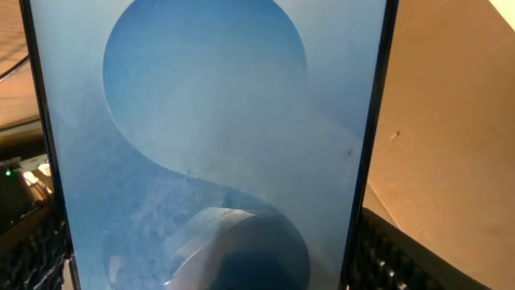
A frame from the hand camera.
Is the slim black-framed teal-screen phone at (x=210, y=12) inside 9 centimeters of the manipulator's finger tips? Return a boolean.
True
